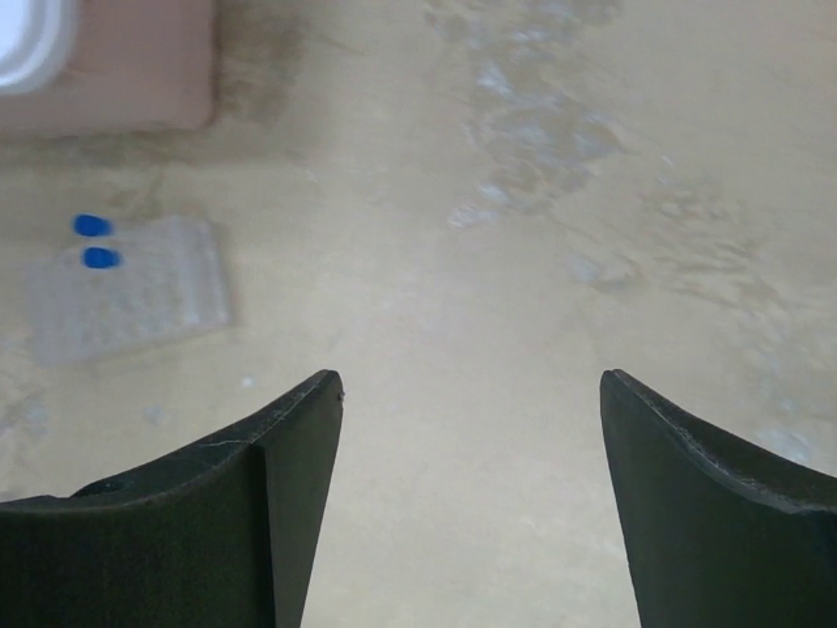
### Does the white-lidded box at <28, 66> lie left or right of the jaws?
left

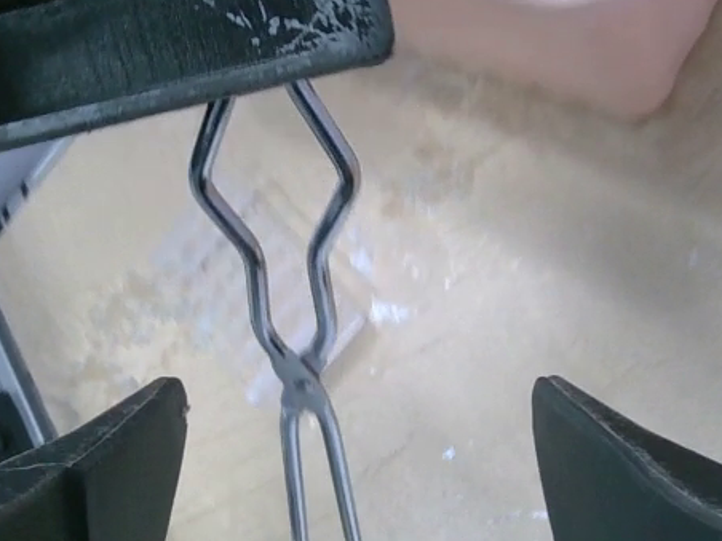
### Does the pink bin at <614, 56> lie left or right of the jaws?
right

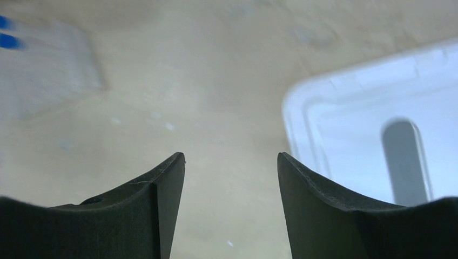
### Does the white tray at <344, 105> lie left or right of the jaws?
right

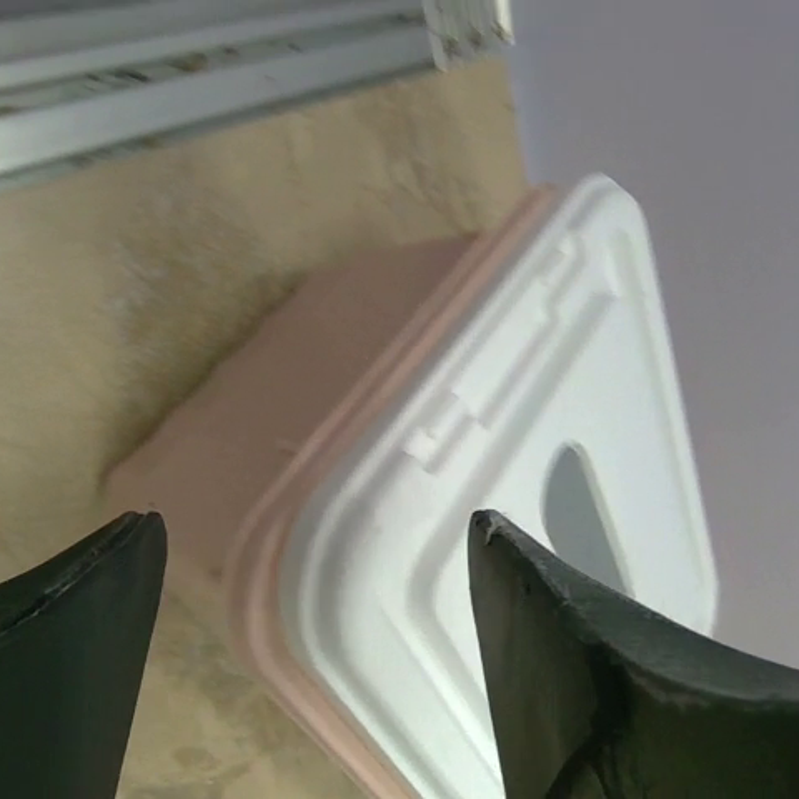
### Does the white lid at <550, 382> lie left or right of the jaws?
right

